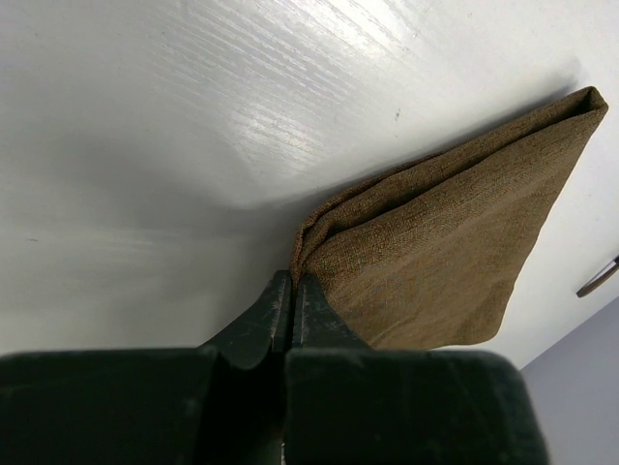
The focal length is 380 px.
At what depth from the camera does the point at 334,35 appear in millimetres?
114

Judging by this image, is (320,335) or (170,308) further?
(170,308)

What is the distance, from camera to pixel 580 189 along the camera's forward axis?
0.271m

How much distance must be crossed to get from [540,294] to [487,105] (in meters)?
0.333

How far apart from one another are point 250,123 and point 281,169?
23mm

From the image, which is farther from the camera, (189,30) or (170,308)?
(170,308)

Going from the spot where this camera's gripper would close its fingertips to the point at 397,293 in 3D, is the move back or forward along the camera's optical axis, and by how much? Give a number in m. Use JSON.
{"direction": "forward", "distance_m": 0.060}

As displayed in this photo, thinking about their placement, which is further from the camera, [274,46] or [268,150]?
[268,150]

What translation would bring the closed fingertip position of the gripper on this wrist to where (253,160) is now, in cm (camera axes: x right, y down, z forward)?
(-1.5, -4.3, -1.7)

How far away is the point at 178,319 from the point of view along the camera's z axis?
175mm

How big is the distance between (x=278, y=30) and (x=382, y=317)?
0.541 feet

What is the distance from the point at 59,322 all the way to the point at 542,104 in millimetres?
234

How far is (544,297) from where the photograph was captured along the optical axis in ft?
1.432

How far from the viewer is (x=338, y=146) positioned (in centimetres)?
14.5

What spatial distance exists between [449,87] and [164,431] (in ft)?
0.507

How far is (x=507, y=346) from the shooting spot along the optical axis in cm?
53.3

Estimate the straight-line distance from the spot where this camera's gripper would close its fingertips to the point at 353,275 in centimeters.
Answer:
2.4

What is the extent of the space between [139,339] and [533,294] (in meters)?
0.397

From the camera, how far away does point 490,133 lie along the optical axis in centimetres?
17.1

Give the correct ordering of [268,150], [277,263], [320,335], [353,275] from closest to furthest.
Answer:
[320,335] < [268,150] < [353,275] < [277,263]

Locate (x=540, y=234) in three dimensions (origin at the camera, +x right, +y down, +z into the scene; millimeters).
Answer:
(180, -2, 297)

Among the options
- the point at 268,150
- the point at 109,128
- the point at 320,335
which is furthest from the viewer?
the point at 268,150

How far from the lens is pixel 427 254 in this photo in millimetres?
191

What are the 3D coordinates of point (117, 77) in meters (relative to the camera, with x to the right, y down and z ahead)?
(-0.050, -0.041, 0.097)

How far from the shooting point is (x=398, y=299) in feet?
0.709

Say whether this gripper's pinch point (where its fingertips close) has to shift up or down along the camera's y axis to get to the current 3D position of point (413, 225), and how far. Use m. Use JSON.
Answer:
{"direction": "up", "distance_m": 0.022}

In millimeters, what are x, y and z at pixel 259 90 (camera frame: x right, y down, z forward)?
(-16, -45, 116)
